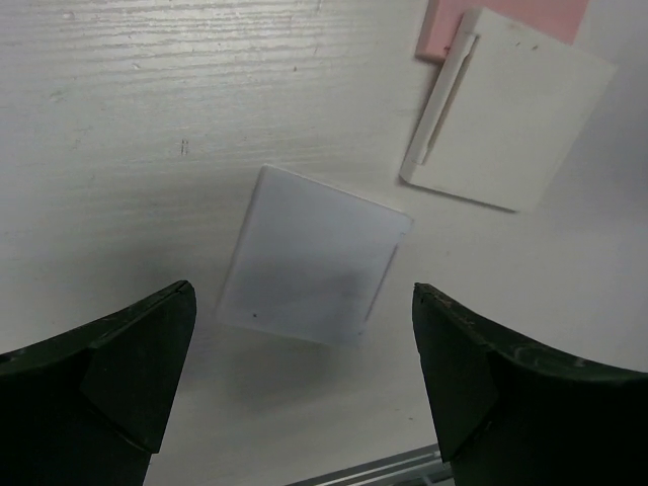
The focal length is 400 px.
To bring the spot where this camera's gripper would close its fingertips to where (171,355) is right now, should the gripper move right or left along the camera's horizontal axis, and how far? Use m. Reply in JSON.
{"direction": "left", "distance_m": 0.041}

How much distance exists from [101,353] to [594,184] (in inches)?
10.11

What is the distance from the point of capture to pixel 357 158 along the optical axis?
0.187 metres

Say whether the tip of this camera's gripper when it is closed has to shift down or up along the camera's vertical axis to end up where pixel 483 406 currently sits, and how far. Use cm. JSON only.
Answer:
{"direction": "down", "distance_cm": 1.8}

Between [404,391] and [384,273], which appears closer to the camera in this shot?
[384,273]

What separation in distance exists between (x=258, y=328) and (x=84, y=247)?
8.7 centimetres

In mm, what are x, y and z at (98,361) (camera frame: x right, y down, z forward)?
(-47, 25, 85)

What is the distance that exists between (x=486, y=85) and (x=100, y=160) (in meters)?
0.165

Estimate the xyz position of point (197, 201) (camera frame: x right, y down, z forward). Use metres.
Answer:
(-0.052, -0.020, 0.175)

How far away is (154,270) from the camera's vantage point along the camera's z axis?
18.0cm

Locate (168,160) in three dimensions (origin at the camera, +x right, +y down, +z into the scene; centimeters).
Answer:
(-6.2, -3.6, 16.7)

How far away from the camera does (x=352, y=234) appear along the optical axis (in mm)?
194

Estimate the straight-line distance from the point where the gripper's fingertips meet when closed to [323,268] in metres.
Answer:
0.051

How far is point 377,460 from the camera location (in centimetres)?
25.0

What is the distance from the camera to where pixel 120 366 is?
0.310 ft

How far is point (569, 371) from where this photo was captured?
0.068 metres

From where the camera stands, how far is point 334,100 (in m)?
0.176

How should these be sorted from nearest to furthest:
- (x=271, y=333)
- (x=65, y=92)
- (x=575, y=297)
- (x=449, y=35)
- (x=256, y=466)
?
(x=65, y=92)
(x=449, y=35)
(x=271, y=333)
(x=256, y=466)
(x=575, y=297)

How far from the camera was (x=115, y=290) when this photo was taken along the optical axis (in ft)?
0.583

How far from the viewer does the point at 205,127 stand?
166 mm

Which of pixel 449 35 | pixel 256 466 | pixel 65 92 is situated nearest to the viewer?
pixel 65 92

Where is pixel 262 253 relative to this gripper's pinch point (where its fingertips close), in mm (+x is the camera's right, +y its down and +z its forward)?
(-20, -14, 40)

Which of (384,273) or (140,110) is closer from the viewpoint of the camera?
(140,110)

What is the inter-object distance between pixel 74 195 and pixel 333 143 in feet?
0.369

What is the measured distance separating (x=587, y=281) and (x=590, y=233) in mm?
33

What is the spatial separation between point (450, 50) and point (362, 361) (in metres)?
0.162
